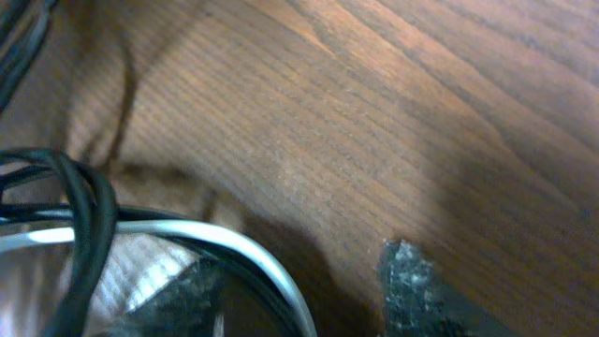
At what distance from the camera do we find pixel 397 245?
0.101 meters

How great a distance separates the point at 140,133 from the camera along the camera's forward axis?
0.399 feet

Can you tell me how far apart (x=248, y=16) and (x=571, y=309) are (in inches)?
6.33

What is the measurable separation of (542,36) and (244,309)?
0.157 meters

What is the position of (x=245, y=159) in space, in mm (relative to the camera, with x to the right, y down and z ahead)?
(-19, -3, 115)

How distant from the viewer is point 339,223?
0.343 feet

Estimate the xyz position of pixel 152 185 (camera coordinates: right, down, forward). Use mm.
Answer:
(-54, 7, 114)

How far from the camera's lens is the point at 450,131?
113mm

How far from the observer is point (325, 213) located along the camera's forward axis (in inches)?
4.18

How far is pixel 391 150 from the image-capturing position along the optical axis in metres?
0.112

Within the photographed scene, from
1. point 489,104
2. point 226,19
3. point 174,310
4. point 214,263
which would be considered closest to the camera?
point 174,310

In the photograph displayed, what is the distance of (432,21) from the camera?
0.429 ft

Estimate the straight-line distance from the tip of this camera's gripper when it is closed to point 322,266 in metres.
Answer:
0.011

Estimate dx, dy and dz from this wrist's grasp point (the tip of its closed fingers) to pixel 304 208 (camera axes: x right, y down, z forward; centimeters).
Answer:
(0.3, -2.0, 1.2)

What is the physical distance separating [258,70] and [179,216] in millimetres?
67

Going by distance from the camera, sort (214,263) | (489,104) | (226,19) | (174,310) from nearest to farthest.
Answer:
(174,310) < (214,263) < (489,104) < (226,19)

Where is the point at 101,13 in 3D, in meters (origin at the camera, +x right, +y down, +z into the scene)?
(-0.094, -0.074, 0.145)

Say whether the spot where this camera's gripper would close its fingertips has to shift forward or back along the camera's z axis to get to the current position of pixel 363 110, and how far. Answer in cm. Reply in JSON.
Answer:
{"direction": "forward", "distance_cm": 2.4}

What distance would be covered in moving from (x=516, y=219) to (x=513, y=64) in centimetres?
6.4

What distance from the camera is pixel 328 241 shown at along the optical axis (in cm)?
10.3

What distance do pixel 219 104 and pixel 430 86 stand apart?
0.085m

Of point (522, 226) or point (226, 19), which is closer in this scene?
point (522, 226)

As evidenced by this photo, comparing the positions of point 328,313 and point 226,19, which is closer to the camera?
point 328,313

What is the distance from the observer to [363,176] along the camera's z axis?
4.32 inches

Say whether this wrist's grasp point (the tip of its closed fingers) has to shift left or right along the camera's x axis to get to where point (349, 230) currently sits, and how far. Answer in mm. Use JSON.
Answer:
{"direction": "right", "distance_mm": 18}

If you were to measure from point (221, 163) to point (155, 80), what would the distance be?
0.165 ft
